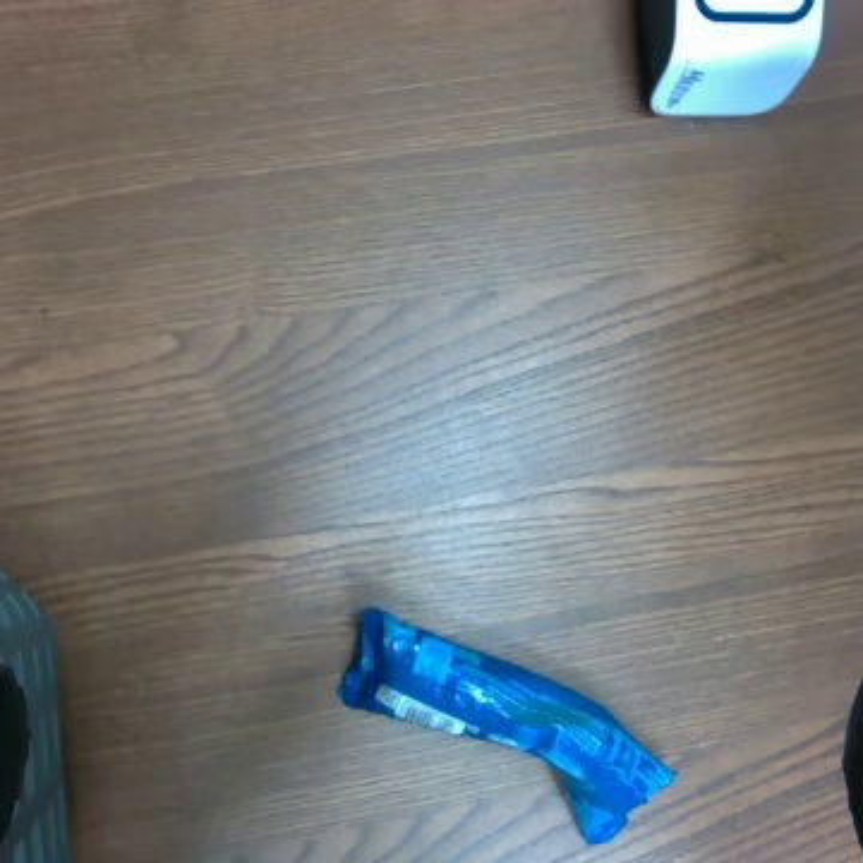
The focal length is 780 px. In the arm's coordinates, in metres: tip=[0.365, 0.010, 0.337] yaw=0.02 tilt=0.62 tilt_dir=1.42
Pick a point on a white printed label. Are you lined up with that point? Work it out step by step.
White printed label: at (408, 708)
Going straight down, the gripper lands at: (348, 587)
Offset right in the image ≈ 0.031 m
Offset up in the image ≈ -0.060 m
Image right, in the arm's axes = (cos(yaw), sin(yaw)) = (cos(0.02), sin(0.02)) = (1.000, 0.020)
Image up, in the arm's axes = (-sin(yaw), cos(yaw)) = (-0.020, 1.000)
Move = offset right × image right + offset up × image up = 0.031 × (1.000, 0.020) + (-0.060) × (-0.020, 1.000) = (0.032, -0.059) m
Target = tip + move = (0.365, 0.010) + (0.032, -0.059) = (0.397, -0.049) m
Length of the move = √(0.032² + (-0.059)²) = 0.067 m
Lined up (within 0.02 m)? 0.067 ≥ 0.02, so no
